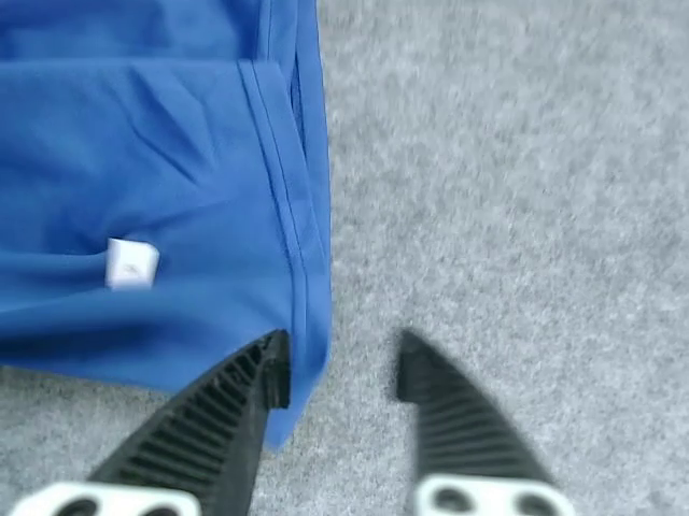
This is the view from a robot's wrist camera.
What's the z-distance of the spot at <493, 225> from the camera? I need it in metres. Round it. That's 0.23 m.
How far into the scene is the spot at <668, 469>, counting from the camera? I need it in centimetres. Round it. Roughly 22 cm.
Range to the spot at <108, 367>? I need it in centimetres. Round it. 18 cm.
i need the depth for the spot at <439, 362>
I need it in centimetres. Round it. That's 11 cm.
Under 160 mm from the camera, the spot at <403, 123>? no
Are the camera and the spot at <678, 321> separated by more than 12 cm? yes
